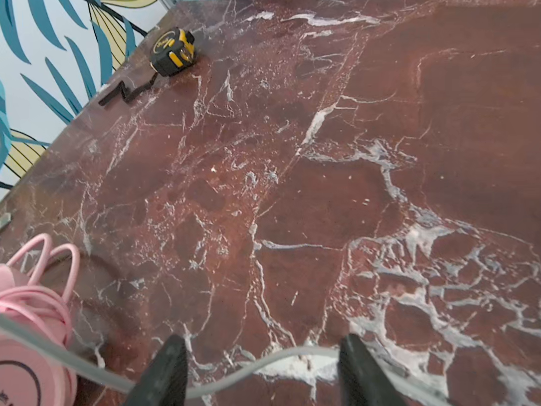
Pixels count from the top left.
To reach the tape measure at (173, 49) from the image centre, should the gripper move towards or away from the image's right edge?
away from

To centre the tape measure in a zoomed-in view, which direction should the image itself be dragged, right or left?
right

